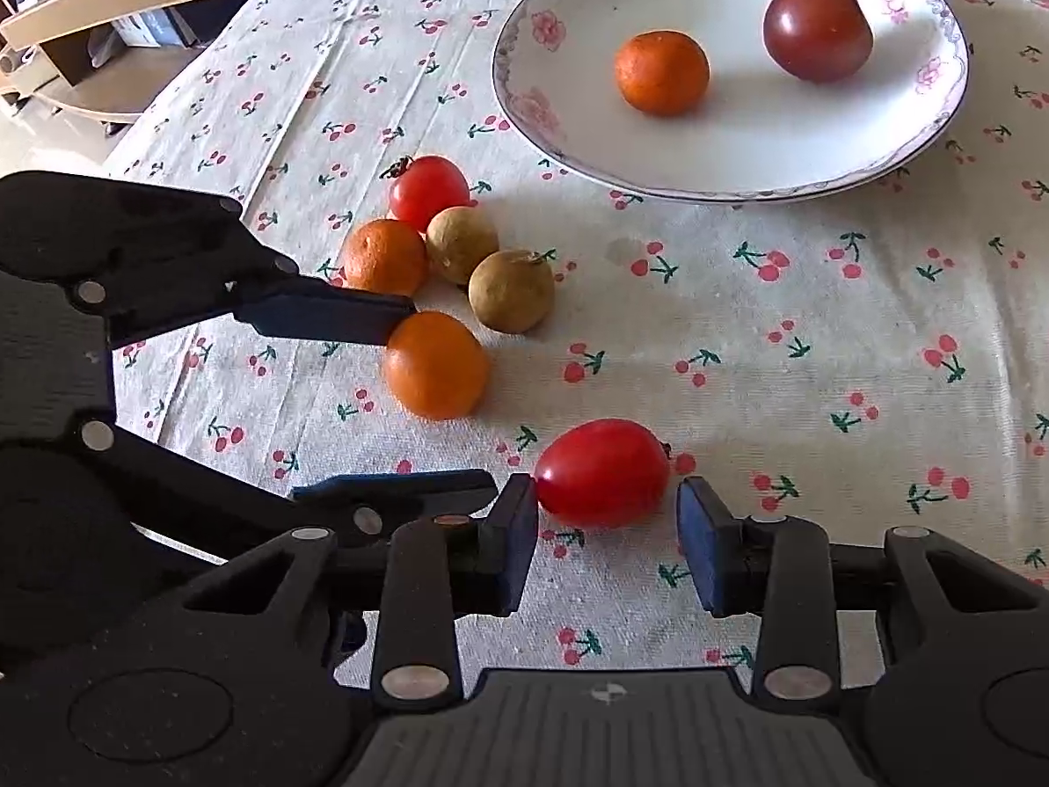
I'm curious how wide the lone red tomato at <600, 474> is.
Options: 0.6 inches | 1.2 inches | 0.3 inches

1.2 inches

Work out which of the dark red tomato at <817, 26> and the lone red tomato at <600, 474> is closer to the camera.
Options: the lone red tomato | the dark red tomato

the lone red tomato

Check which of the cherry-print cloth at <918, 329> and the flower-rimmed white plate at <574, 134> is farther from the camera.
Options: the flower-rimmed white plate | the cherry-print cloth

the flower-rimmed white plate

